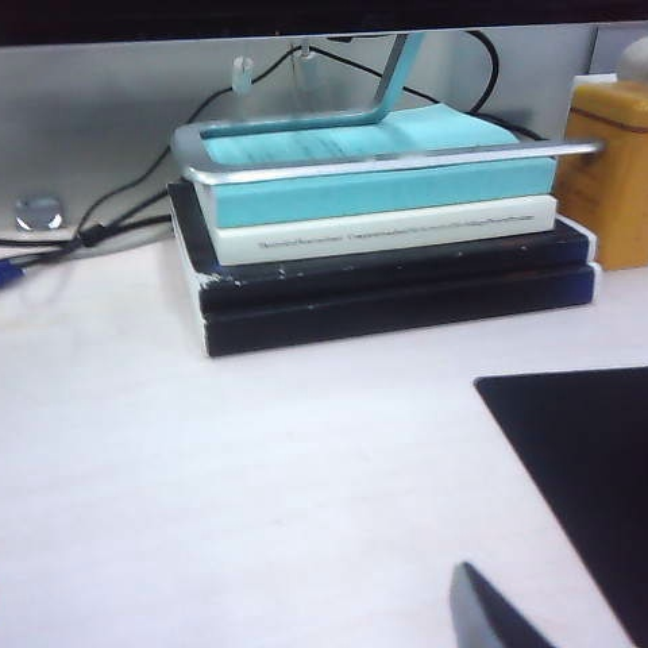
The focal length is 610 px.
Prompt: What advance is still needed to bring the fingertips level with the teal book located at <367, 199>? Give it in inches. A rough figure will do. Tell me briefly.
Response: About 13 in.

Prompt: aim check on the teal book located at <367, 199>, tolerance 2 in
Yes or no?
Response: no

